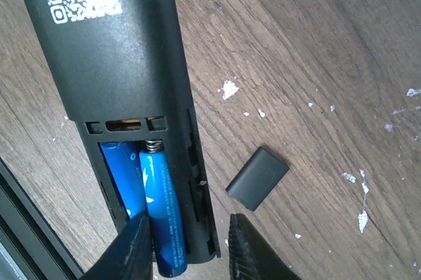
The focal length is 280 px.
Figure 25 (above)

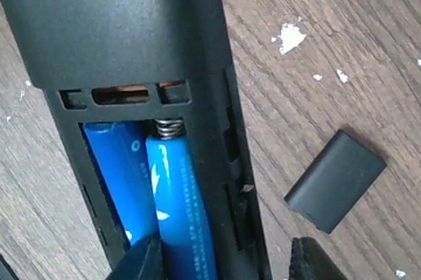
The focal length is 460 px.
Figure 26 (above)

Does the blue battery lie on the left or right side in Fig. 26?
left
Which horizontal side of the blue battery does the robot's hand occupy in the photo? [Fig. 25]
right
